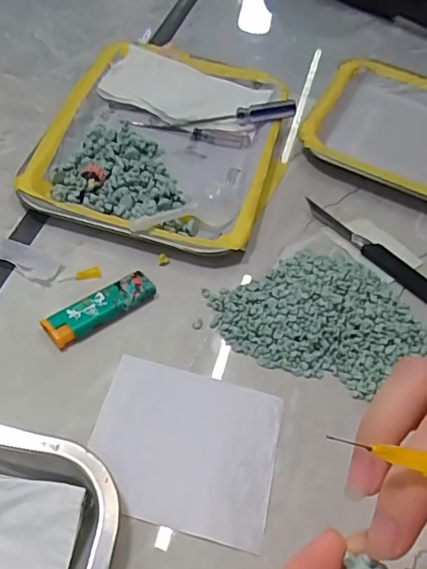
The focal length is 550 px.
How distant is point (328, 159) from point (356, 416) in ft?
0.799

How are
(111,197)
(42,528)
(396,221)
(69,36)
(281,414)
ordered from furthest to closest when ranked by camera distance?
1. (69,36)
2. (396,221)
3. (111,197)
4. (281,414)
5. (42,528)

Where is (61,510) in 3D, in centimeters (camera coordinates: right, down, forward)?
(-7.9, 11.9, 27.9)

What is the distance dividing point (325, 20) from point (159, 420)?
66.0 centimetres

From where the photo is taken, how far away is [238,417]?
34.0cm

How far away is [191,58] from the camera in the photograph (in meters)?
0.580

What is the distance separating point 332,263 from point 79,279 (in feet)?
0.624

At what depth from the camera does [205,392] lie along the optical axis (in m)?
0.350

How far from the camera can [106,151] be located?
18.85 inches

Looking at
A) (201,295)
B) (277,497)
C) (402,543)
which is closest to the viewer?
(402,543)

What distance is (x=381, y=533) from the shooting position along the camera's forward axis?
166mm

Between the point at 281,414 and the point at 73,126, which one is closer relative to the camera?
the point at 281,414

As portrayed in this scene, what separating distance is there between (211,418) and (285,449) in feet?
0.157

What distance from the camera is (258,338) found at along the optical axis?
1.227ft

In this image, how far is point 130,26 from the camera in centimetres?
68.2

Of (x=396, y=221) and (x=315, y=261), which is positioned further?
(x=396, y=221)

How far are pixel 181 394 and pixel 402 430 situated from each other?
0.605 feet

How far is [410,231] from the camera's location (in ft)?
1.587

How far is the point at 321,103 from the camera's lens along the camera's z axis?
54.9cm

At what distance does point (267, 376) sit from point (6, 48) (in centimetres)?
46.1

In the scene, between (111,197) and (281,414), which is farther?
(111,197)

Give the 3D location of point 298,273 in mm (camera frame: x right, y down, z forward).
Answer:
(63, -8, 413)

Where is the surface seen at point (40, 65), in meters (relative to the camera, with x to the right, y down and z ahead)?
(-0.180, -0.227, 0.570)
